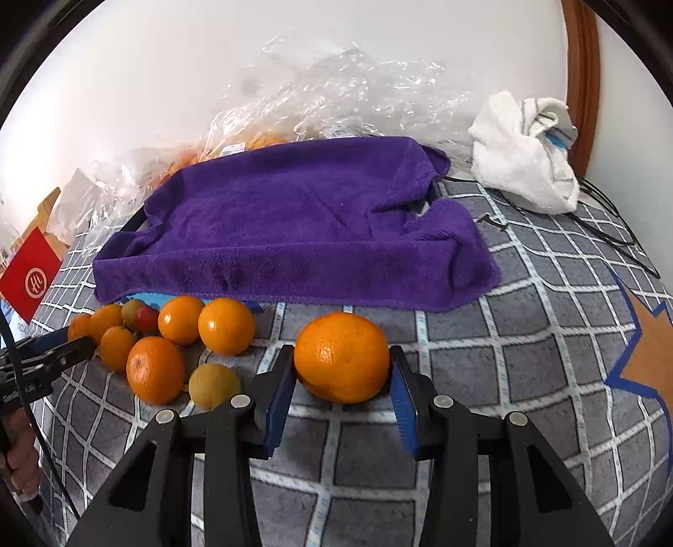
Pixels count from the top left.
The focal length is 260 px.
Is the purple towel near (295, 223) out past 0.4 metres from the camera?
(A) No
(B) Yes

(A)

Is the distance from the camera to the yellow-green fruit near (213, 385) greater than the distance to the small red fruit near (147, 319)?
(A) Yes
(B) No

(B)

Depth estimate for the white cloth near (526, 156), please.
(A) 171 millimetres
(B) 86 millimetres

(A)

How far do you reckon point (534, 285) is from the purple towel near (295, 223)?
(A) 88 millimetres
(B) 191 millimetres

(B)

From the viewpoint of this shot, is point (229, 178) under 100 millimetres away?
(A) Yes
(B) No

(B)

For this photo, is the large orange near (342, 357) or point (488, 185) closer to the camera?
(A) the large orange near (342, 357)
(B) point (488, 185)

(A)

